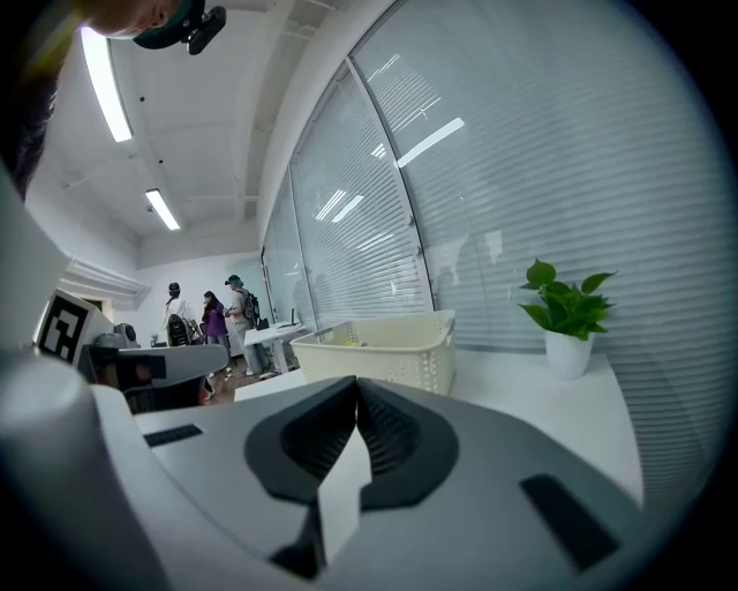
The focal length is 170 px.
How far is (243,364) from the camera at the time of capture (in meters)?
2.898

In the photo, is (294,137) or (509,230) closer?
(509,230)

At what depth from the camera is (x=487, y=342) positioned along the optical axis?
0.431 metres

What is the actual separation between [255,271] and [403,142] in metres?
3.978

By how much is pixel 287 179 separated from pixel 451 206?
1.721 meters

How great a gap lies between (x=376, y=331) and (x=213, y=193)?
12.976 feet

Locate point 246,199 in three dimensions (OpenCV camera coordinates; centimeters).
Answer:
(-236.1, -191.5, 284.7)

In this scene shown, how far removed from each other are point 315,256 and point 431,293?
0.930 m

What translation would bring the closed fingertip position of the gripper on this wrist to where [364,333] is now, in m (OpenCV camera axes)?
(0.011, 0.074, 0.454)

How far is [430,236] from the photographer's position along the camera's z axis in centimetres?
51.8

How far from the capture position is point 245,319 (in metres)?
2.242

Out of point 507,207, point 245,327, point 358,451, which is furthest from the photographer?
point 245,327

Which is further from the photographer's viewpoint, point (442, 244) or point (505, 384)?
point (442, 244)

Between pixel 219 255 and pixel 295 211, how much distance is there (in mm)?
3075

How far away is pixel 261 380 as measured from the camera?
215.8cm

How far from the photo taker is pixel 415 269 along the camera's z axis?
58.2 cm

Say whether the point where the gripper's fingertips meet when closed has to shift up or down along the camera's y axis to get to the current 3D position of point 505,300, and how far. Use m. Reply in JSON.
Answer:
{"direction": "up", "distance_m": 0.037}

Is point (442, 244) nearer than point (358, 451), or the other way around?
point (358, 451)

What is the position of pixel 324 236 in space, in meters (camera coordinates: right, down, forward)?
(-0.250, -0.372, 1.062)

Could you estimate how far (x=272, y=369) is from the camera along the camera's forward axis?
239.8 centimetres

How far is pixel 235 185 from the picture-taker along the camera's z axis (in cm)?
240.7

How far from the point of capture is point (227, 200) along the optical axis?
2742 mm

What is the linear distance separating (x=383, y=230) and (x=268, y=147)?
2.889 m

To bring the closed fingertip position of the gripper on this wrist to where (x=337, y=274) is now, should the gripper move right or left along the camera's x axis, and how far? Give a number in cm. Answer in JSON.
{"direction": "left", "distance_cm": 15.0}

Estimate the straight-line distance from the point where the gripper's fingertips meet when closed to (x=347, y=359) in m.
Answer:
0.203

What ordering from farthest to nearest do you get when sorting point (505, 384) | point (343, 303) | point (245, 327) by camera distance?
1. point (245, 327)
2. point (343, 303)
3. point (505, 384)

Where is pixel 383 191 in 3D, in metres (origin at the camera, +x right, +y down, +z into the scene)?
(0.077, -0.406, 0.623)
